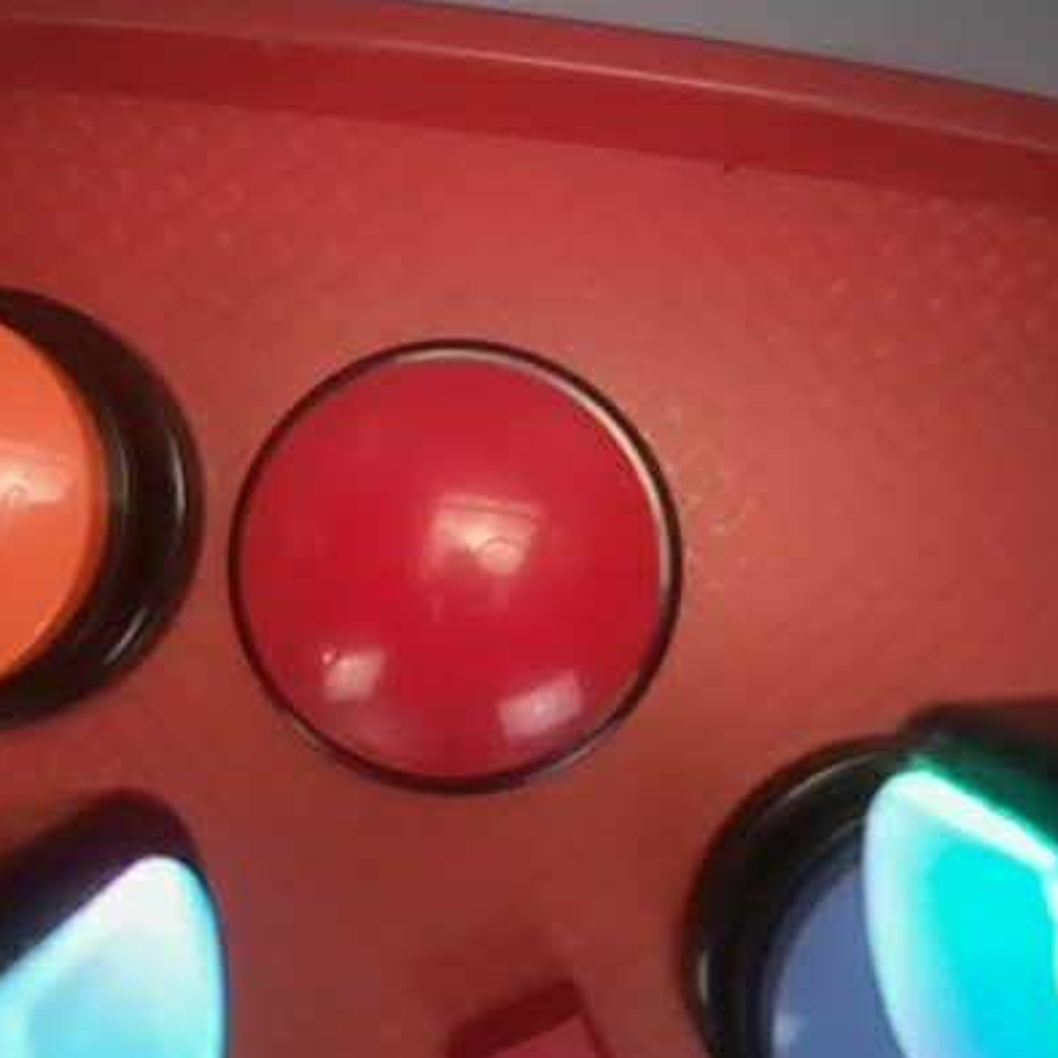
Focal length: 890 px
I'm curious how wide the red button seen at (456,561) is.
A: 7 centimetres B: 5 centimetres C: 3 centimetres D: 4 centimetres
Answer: A
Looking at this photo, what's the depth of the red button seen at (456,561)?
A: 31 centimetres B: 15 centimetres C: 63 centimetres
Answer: B
